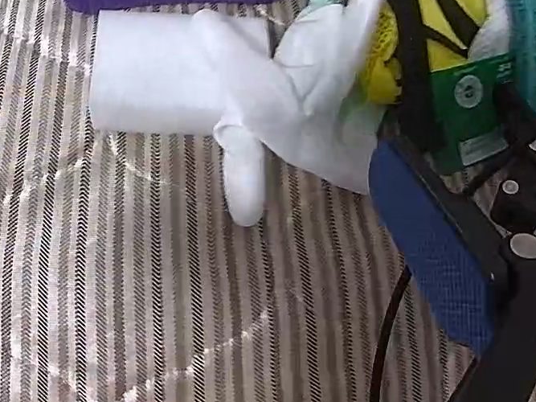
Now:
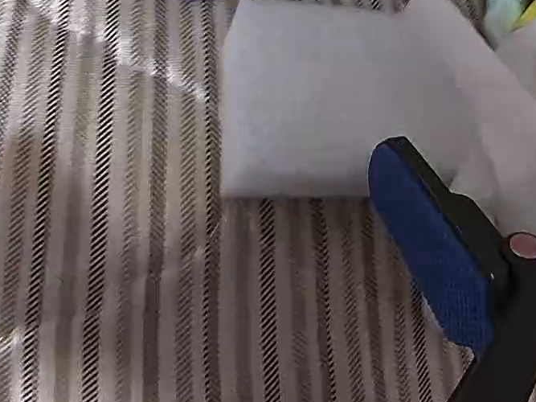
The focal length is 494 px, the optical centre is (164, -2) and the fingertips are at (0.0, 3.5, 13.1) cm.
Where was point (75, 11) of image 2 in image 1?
[18, 25]
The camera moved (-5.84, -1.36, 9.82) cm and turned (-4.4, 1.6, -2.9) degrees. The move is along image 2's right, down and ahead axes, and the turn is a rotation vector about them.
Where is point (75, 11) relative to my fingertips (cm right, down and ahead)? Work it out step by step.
In image 1: (18, 25)
Lens distortion: too large to triangulate
Estimated depth ≈ 16.2 cm
Right of the camera = (x - centre x) · depth / focal length = (75 - 164) · 16.2 / 494 = -2.9 cm
Down from the camera = (y - centre y) · depth / focal length = (11 - (-2)) · 16.2 / 494 = 0.4 cm
Offset = (right, down, depth) - fingertips = (-2.9, 0.4, 16.2) - (0.0, 3.5, 13.1) = (-2.9, -3.1, 3.1) cm
If I closed now, would that point be between the fingertips? no
